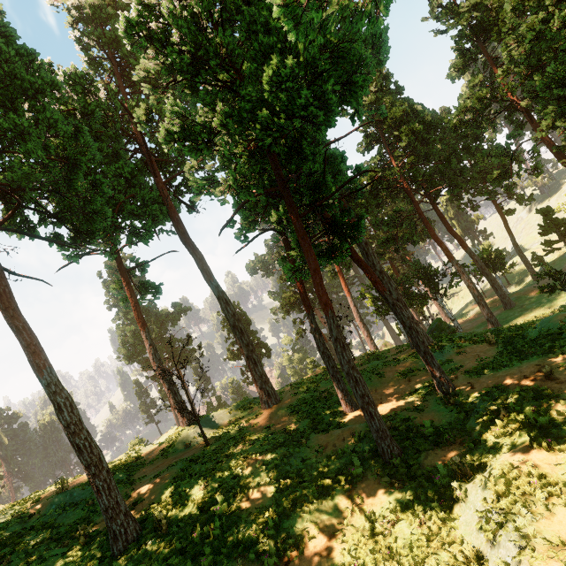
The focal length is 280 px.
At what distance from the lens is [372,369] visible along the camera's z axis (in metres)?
20.6

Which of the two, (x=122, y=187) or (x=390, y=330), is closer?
(x=122, y=187)

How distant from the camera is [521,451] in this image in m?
7.73

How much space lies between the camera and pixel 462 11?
96.8 feet

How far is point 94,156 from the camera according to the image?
14883 millimetres

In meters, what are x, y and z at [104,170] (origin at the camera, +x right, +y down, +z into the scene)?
(-13.23, -8.37, 21.02)

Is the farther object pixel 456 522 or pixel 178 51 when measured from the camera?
pixel 178 51

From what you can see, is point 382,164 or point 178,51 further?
point 382,164

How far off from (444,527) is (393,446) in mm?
3431

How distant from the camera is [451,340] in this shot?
69.0ft

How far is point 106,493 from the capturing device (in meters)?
11.1

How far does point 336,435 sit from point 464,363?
9213 mm

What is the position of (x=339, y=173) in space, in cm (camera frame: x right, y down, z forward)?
(309, -602, 1559)

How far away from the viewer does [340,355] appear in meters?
11.3

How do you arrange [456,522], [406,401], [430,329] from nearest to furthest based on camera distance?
[456,522] < [406,401] < [430,329]

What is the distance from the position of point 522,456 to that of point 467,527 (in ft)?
7.57

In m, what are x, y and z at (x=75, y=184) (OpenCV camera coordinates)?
(-10.97, -5.22, 14.97)

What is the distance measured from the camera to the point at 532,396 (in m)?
9.37

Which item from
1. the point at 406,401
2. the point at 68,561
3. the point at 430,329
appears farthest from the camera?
the point at 430,329

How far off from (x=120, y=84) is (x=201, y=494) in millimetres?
32546

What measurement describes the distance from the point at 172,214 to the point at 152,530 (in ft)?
63.1

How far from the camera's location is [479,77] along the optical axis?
101 feet

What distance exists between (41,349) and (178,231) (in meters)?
12.6
